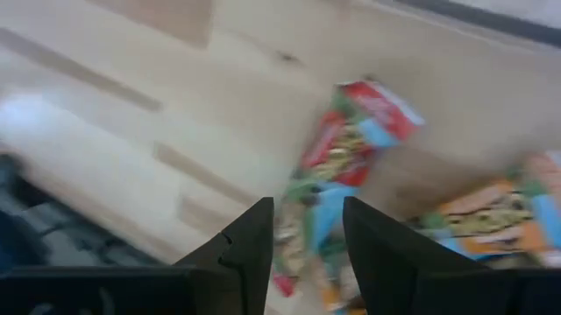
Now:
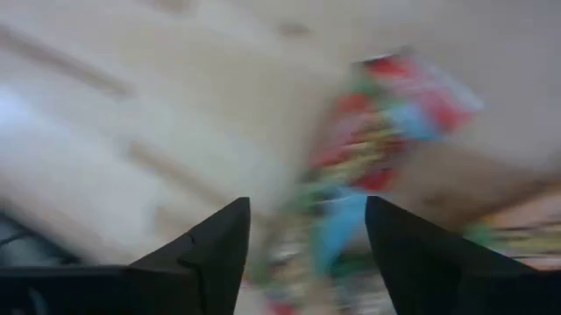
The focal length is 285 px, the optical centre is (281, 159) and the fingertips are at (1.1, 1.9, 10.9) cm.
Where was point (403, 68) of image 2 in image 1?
[367, 92]
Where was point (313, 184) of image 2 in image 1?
[304, 179]
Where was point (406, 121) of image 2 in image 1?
[369, 133]
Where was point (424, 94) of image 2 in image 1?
[382, 113]
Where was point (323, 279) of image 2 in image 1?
[314, 257]
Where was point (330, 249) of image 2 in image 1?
[318, 233]
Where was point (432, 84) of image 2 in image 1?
[388, 105]
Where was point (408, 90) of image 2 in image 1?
[370, 109]
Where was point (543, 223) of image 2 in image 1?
[480, 209]
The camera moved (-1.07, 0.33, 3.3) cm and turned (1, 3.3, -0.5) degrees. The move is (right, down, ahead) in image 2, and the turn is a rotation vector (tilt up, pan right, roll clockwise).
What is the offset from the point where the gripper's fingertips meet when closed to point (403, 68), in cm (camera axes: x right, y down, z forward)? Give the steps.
Same point in image 1: (367, 92)
Lens distortion: small
Without the rotation = (367, 92) rotated by (-1, -3.3, 0.5) degrees = (350, 99)
Shift in x = 350 - 403 = -53 px
Pixels from centre = 350 - 281 = 69 px
Depth = (focal length * move right - pixels from centre * move ahead) / shift = (285 * (-1.07) - 69 * 3.3) / (-53) = (-304.95 - 227.7) / (-53) = -532.65 / (-53) = 10.0 cm
Right of the camera = (x - centre x) * depth / focal length = (403 - 281) * 10.0 / 285 = 4.3 cm
Down from the camera = (y - centre y) * depth / focal length = (68 - 159) * 10.0 / 285 = -3.2 cm
Offset = (right, down, depth) - fingertips = (4.3, -3.2, 10.0) - (1.1, 1.9, 10.9) = (3.2, -5.1, -0.9) cm
Between the fingers? no
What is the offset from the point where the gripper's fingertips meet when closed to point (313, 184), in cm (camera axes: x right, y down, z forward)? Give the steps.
Same point in image 1: (304, 179)
Lens distortion: small
Without the rotation = (304, 179) rotated by (-1, -3.3, 0.5) degrees = (287, 184)
Shift in x = 287 - 313 = -26 px
Pixels from centre = 287 - 281 = 6 px
Depth = (focal length * move right - pixels from centre * move ahead) / shift = (285 * (-1.07) - 6 * 3.3) / (-26) = (-304.95 - 19.8) / (-26) = -324.75 / (-26) = 12.5 cm
Right of the camera = (x - centre x) * depth / focal length = (313 - 281) * 12.5 / 285 = 1.4 cm
Down from the camera = (y - centre y) * depth / focal length = (184 - 159) * 12.5 / 285 = 1.1 cm
Offset = (right, down, depth) - fingertips = (1.4, 1.1, 12.5) - (1.1, 1.9, 10.9) = (0.3, -0.8, 1.6) cm
Between the fingers? no
